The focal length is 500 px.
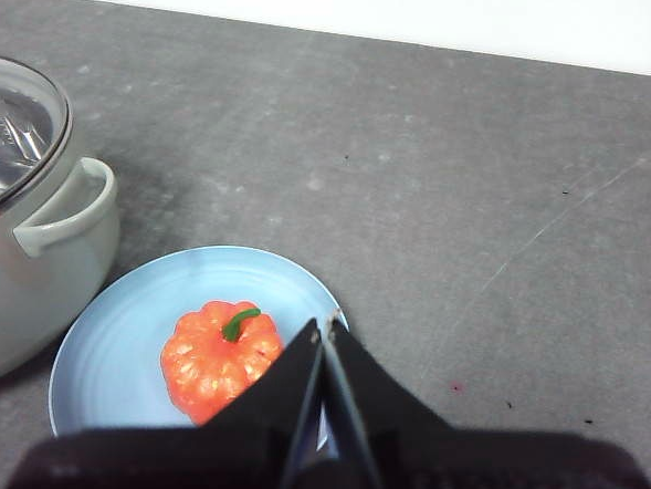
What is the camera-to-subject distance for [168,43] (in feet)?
2.272

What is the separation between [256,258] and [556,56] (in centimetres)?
54.0

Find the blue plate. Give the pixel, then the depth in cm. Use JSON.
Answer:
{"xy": [111, 353], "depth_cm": 36.1}

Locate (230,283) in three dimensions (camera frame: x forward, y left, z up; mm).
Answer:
(405, 77, -32)

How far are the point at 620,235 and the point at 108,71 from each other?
2.012 ft

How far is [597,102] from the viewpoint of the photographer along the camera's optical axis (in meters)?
0.618

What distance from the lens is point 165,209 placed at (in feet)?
1.537

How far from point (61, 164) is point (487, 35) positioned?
593 mm

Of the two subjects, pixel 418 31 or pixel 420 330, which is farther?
pixel 418 31

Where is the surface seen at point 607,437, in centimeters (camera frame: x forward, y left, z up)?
(33.7, -18.8, -12.9)

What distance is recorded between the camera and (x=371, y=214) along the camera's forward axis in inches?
18.66

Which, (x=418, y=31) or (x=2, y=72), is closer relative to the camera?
(x=2, y=72)

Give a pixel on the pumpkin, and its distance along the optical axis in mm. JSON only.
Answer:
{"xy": [221, 356], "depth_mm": 303}

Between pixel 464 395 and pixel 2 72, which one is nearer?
pixel 464 395

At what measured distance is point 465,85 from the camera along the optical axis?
0.638 meters

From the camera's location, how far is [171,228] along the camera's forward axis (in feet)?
1.487

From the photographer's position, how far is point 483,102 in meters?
0.611

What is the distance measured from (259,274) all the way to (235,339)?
0.098 metres

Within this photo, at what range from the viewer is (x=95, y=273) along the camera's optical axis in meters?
0.355
